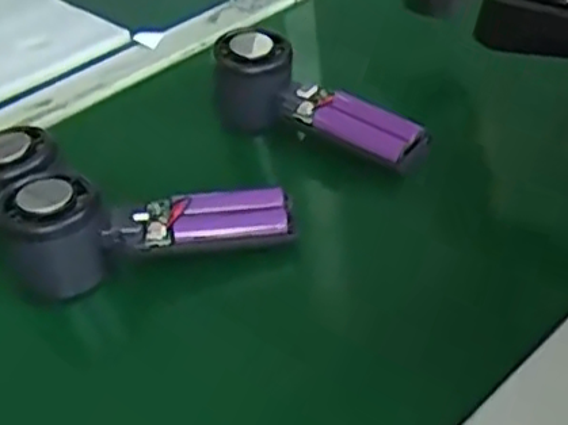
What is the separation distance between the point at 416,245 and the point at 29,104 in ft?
1.035

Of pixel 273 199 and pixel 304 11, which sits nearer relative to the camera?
pixel 273 199

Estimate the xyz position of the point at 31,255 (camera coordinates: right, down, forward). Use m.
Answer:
(-0.135, 0.023, 0.437)

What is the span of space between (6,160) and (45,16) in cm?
32.7

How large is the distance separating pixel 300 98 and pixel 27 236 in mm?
205

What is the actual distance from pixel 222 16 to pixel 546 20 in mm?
341

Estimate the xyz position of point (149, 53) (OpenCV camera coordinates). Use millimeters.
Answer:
(-112, -134, 678)

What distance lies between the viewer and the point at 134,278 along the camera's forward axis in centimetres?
48.9

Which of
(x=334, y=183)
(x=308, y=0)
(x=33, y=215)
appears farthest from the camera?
(x=308, y=0)

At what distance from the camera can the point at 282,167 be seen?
58.9cm

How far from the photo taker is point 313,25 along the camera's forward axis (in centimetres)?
76.0

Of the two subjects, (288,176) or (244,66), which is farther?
(288,176)

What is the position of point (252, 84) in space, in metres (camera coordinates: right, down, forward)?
(-0.021, -0.087, 0.543)

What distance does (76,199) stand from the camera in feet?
1.477

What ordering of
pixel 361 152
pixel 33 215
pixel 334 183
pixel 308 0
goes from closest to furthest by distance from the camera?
pixel 33 215, pixel 361 152, pixel 334 183, pixel 308 0

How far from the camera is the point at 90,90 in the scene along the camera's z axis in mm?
631

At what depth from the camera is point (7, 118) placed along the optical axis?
0.615 m

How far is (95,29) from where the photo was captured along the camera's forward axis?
0.717m

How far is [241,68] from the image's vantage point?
54.1 centimetres

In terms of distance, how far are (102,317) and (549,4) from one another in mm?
321

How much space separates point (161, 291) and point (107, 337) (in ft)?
0.149

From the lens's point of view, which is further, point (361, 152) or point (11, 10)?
point (11, 10)

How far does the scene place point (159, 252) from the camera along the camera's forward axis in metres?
0.456
